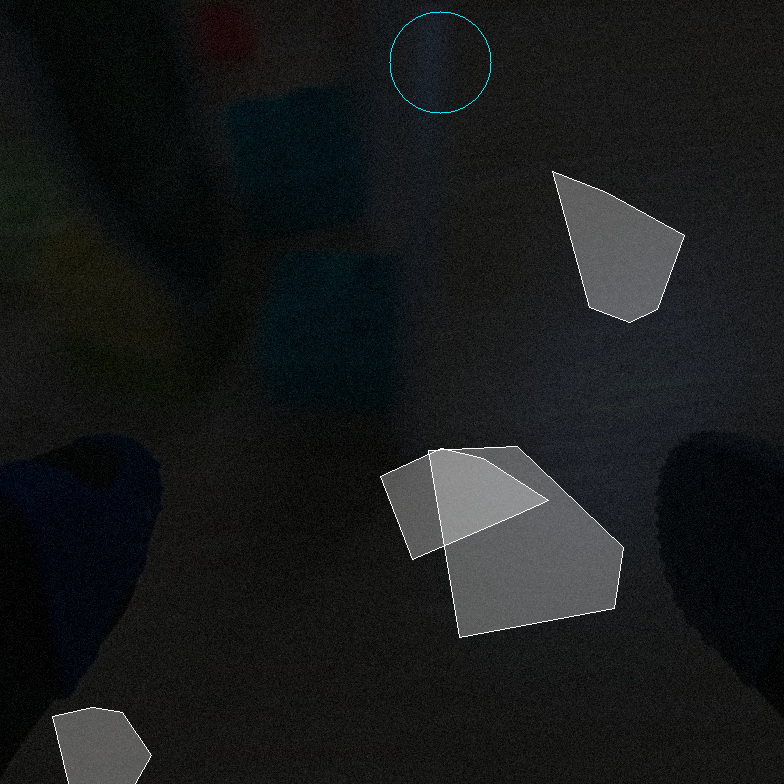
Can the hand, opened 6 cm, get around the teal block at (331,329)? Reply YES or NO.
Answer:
YES
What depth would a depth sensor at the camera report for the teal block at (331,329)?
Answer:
19.5 cm or so.
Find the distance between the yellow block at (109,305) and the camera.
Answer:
I'd say 18.7 cm.
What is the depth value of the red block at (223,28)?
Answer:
25.7 cm or so.
